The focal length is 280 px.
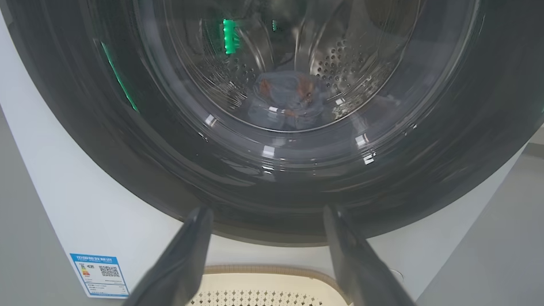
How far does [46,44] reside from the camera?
0.213 metres

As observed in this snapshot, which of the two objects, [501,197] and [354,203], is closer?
[354,203]

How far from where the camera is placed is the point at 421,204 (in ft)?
0.972

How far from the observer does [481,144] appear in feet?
0.870

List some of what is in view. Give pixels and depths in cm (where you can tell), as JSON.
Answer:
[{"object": "perforated steel drum", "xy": [345, 60]}, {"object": "white front-loading washing machine", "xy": [52, 203], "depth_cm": 33.4}]

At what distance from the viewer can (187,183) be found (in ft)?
0.970

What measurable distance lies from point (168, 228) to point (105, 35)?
9.27 inches

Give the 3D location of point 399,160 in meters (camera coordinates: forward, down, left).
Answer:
(0.297, 0.009, -0.137)

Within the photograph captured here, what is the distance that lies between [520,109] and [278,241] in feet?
0.901

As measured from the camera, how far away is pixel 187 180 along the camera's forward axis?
29.5cm

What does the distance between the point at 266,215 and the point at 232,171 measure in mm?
63

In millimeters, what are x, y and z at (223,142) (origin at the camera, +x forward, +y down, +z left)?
(313, -11, 54)

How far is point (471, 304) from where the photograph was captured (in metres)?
0.528

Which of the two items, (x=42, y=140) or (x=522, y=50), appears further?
(x=42, y=140)

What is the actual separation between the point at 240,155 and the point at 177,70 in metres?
0.110

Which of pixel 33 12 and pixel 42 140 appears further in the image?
pixel 42 140

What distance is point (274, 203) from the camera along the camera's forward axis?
31.3cm

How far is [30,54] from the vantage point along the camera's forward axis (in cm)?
21.6
